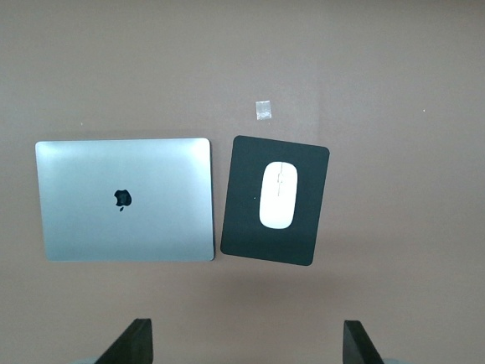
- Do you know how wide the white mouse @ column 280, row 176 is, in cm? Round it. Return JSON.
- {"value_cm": 6}
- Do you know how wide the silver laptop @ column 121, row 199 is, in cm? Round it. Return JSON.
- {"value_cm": 21}
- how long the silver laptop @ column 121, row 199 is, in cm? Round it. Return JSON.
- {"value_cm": 30}
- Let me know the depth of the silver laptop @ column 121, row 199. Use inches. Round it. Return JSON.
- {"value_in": 22}
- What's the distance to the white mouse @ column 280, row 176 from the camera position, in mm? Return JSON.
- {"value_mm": 549}
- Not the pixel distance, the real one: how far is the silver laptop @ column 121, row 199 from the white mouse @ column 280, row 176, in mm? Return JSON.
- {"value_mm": 274}
